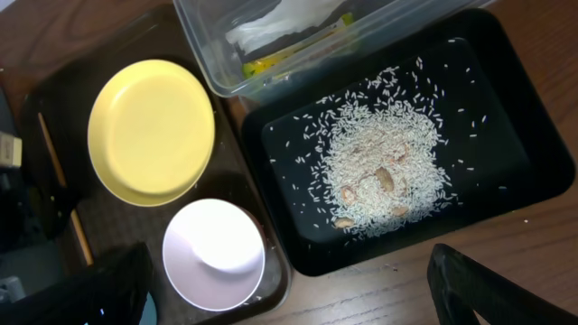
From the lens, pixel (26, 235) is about 12.6in away.
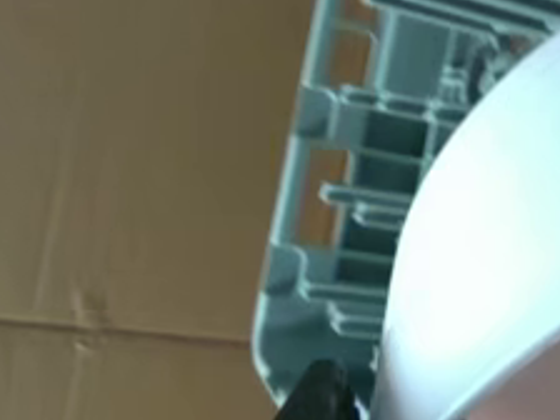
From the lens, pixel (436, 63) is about 18.8in away.
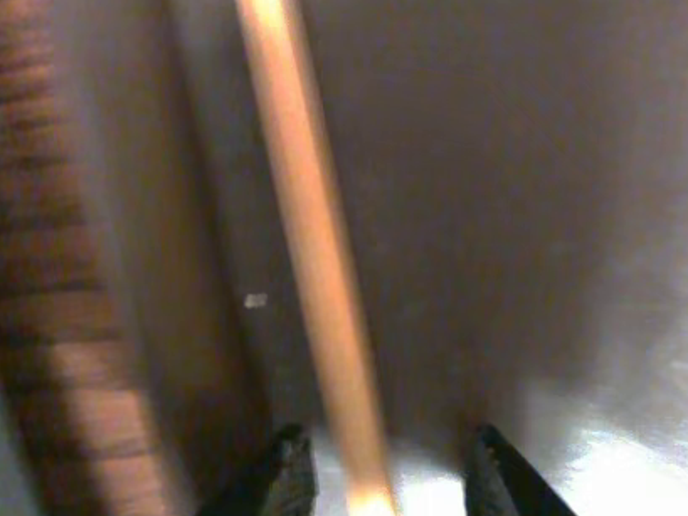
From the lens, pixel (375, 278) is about 3.6in away.
